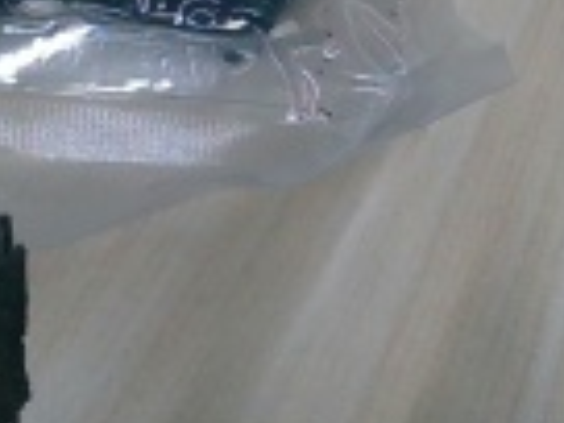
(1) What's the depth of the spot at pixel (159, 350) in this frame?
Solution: 5.5 in
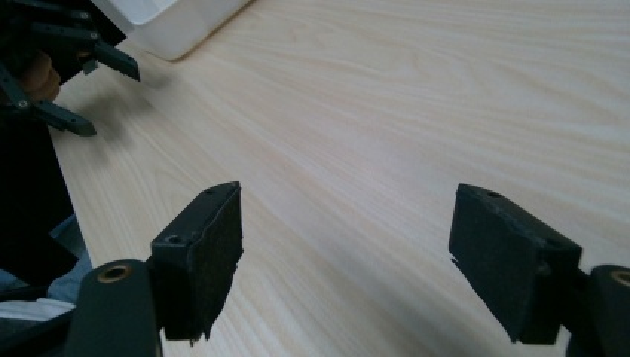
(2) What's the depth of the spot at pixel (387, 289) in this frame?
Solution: 5.4 in
